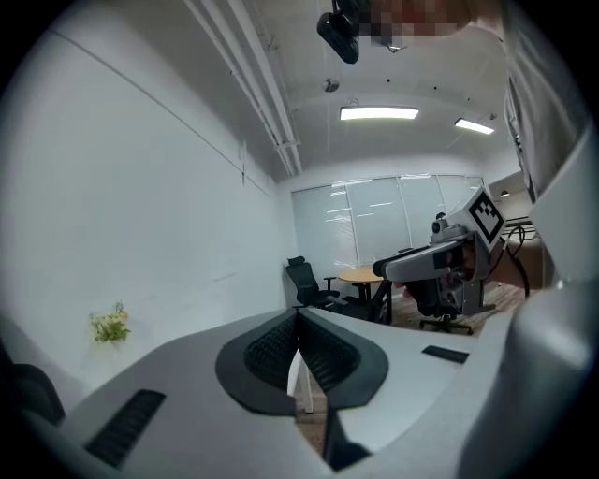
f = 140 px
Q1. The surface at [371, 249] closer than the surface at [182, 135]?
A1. No.

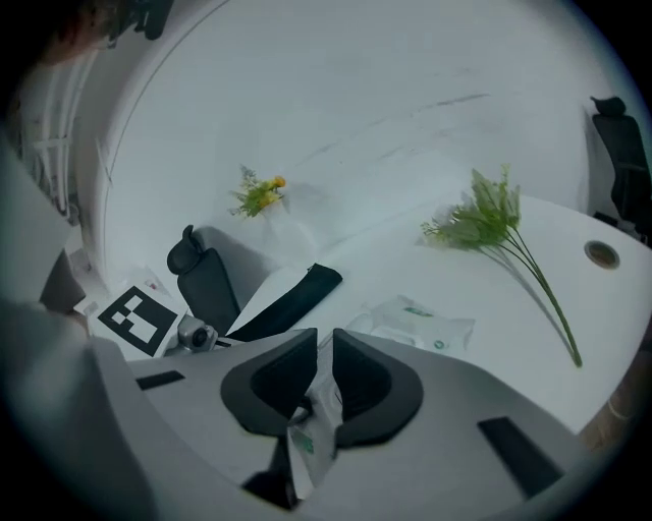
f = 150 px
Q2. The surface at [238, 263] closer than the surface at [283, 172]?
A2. No.

